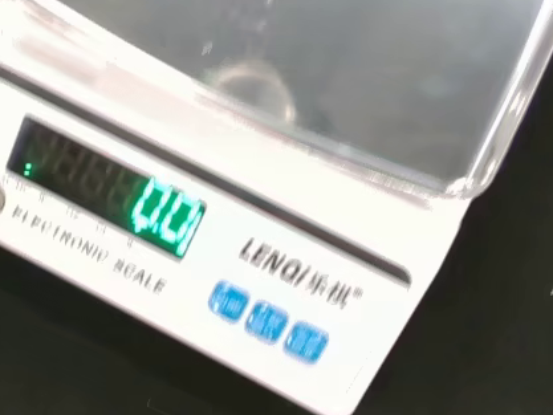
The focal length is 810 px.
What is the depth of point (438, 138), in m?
0.27
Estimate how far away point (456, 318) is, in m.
0.33
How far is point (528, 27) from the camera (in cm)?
28.2
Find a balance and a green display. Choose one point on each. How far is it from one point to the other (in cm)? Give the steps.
Balance: at (234, 113), depth ≈ 28.0 cm
Green display: at (145, 206), depth ≈ 30.2 cm
Offset in the image plane ≈ 4.5 cm
Depth offset = 30.2 − 28.0 = 2.2 cm
Distance = √(offset in the image plane² + depth offset²) = √(4.5² + 2.2²) = 5.0 cm
